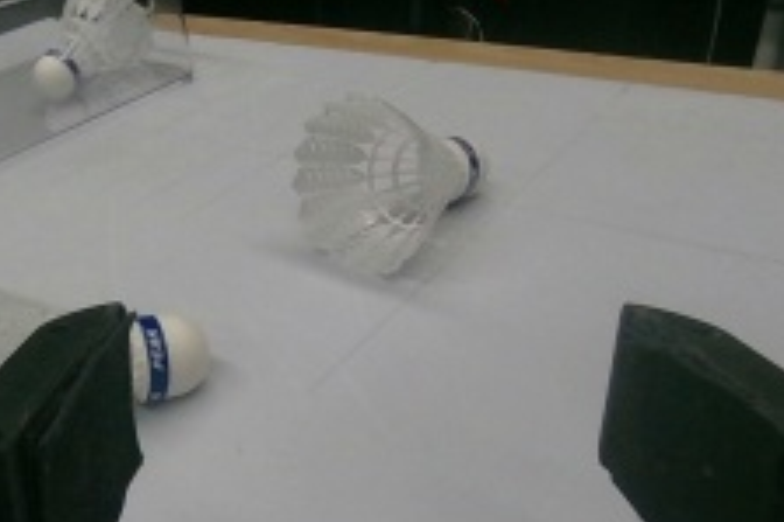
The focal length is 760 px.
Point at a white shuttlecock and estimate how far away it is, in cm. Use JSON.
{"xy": [379, 176], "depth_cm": 28.0}
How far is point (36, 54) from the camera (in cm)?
39.1
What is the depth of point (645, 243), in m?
0.276
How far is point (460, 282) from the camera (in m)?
0.269
